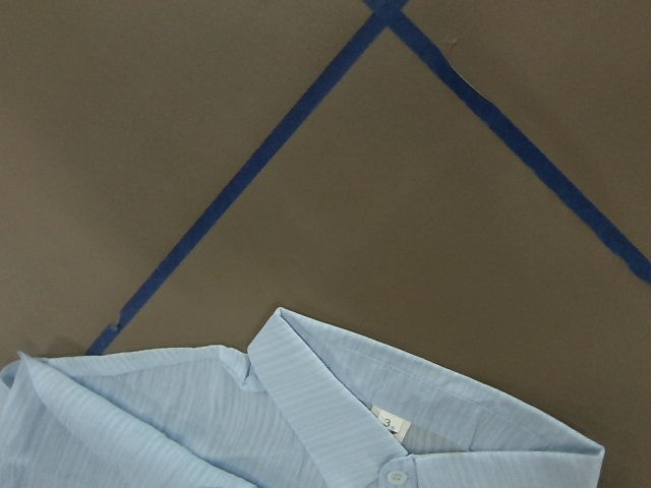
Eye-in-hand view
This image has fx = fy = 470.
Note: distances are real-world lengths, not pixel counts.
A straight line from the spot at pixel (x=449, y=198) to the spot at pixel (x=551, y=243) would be 6cm long.
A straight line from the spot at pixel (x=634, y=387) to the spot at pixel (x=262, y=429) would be 22cm long.
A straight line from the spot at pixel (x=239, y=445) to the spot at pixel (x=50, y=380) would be 15cm long.
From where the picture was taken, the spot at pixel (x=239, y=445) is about 32cm away.
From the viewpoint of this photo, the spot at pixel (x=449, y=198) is 26cm away.
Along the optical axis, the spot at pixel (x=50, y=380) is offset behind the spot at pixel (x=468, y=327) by 7cm.
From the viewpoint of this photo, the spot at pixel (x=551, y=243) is 25cm away.
